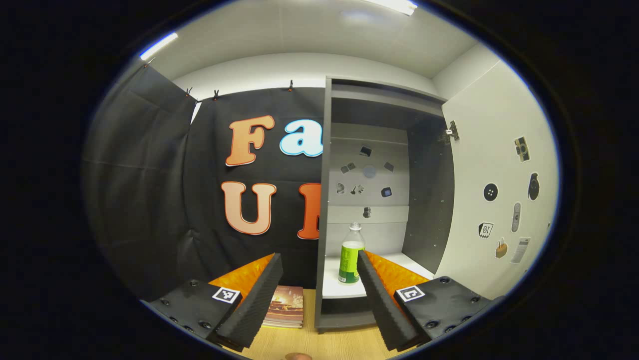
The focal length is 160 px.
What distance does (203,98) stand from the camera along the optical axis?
923 millimetres

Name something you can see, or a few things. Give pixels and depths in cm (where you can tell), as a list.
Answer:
- grey cabinet (323, 200): 30.3 cm
- cabinet door (494, 175)
- white shelf (331, 285): 36.7 cm
- wooden table (309, 345)

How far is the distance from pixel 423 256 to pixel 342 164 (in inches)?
20.30

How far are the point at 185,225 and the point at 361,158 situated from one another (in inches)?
43.26

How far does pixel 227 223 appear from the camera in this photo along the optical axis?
829mm

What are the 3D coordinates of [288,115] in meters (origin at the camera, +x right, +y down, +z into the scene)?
(-0.172, -0.440, 0.870)

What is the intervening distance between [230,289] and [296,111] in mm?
977

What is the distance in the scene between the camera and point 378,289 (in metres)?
0.079

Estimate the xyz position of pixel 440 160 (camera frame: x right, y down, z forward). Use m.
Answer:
(0.405, -0.075, 0.409)

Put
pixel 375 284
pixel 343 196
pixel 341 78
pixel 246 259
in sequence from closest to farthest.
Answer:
pixel 375 284
pixel 341 78
pixel 343 196
pixel 246 259

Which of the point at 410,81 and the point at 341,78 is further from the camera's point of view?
the point at 410,81

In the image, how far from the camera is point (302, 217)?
0.793 metres

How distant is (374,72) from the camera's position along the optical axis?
3.871 feet

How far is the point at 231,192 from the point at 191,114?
0.771 meters

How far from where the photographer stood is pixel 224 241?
82.7 centimetres

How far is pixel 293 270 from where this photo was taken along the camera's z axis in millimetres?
767

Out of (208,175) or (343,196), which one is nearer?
(343,196)

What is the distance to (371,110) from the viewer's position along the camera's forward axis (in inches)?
17.94
